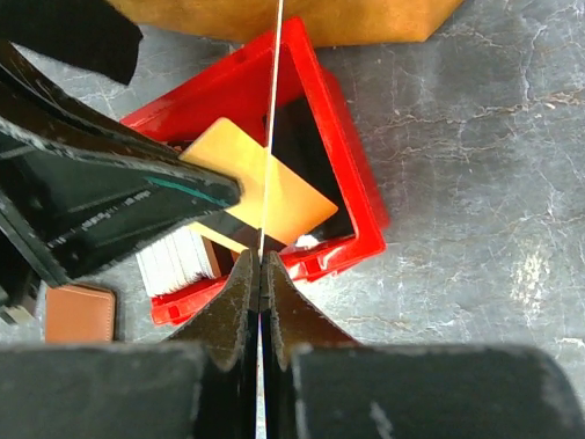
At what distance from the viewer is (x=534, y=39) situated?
0.25 metres

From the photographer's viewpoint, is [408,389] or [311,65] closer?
[408,389]

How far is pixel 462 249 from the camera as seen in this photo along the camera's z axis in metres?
0.27

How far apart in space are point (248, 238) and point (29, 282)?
0.10 metres

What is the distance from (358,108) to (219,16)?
10.0 centimetres

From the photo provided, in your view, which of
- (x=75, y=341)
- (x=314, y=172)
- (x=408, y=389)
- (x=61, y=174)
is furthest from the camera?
(x=75, y=341)

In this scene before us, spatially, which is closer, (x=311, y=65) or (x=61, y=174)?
(x=61, y=174)

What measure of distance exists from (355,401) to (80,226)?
0.17 meters

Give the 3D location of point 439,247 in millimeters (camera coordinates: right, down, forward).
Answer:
(86, 16, 272)

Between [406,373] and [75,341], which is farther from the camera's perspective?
[75,341]

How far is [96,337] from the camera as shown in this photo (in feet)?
1.20

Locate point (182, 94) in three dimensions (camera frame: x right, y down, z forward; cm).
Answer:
(-5.9, -6.7, 24.0)

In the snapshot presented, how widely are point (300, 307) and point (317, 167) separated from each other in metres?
0.19

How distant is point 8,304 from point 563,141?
0.27m

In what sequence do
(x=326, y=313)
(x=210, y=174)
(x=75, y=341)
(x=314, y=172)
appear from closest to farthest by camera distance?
(x=210, y=174) → (x=314, y=172) → (x=326, y=313) → (x=75, y=341)

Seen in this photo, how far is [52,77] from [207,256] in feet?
0.82

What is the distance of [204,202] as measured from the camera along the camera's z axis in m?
0.20

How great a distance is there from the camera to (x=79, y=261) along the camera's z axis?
18.4 cm

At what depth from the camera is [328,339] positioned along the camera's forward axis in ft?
0.26

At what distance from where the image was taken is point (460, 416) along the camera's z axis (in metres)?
0.03

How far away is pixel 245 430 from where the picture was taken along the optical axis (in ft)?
0.20

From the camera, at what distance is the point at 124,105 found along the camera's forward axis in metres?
0.36

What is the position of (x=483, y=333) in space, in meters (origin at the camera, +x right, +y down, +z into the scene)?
(0.108, 0.064, 0.265)
